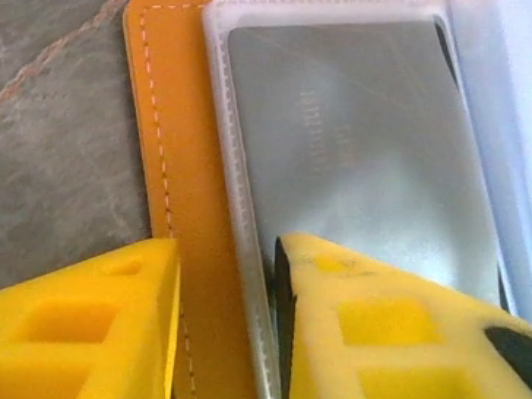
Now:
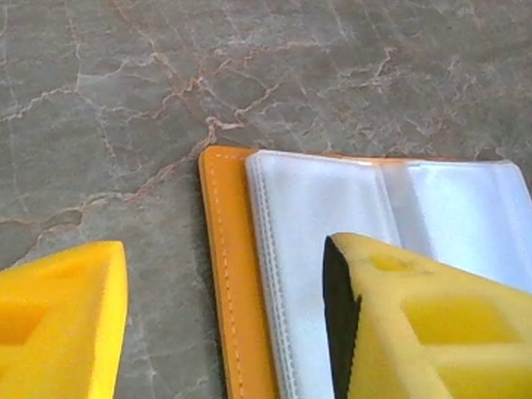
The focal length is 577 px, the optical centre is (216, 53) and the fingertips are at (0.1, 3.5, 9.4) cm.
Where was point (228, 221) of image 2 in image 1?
[172, 117]
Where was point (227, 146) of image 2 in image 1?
out of view
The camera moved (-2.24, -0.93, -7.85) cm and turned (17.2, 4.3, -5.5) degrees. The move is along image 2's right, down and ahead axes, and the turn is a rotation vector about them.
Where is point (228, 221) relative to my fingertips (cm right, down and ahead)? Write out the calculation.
Same point in image 1: (172, 117)
Lens distortion: small
Corrected for the turn = (172, 117) rotated by (-17.2, -4.3, 5.5) degrees = (107, 298)
Parallax in x = 107 - 228 = -121 px
Pixels from centre = 107 - 216 = -109 px
Depth = (focal length * move right - pixels from centre * move ahead) / parallax = (577 * (-2.24) - (-109) * (-7.85)) / (-121) = (-1292.48 - 855.65) / (-121) = -2148.13 / (-121) = 17.8 cm
Right of the camera = (x - centre x) * depth / focal length = (228 - 216) * 17.8 / 577 = 0.4 cm
Down from the camera = (y - centre y) * depth / focal length = (221 - 53) * 17.8 / 577 = 5.2 cm
Offset = (right, down, depth) - fingertips = (0.4, 5.2, 17.8) - (0.1, 3.5, 9.4) = (0.3, 1.7, 8.4) cm
Between the fingers? no
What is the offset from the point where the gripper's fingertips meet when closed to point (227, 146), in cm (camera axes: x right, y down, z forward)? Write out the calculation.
Same point in image 1: out of view, so can't triangulate
Depth ~ 18.3 cm
Right of the camera = (x - centre x) * depth / focal length = (227 - 216) * 18.3 / 577 = 0.3 cm
Down from the camera = (y - centre y) * depth / focal length = (146 - 53) * 18.3 / 577 = 2.9 cm
Offset = (right, down, depth) - fingertips = (0.3, 2.9, 18.3) - (0.1, 3.5, 9.4) = (0.2, -0.6, 8.9) cm
Between the fingers? no
